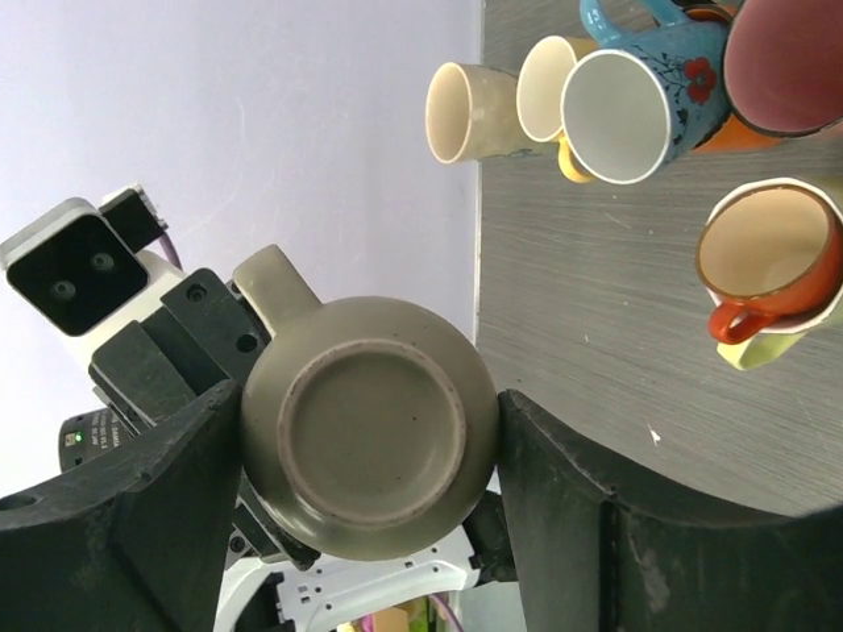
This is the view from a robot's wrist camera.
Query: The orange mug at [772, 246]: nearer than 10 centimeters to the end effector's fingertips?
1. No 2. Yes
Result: 1
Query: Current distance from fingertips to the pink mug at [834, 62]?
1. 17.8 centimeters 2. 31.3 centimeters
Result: 2
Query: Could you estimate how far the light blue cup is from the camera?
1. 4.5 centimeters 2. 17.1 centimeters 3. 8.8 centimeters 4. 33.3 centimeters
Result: 4
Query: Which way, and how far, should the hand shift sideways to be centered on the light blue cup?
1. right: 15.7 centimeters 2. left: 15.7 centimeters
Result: 1
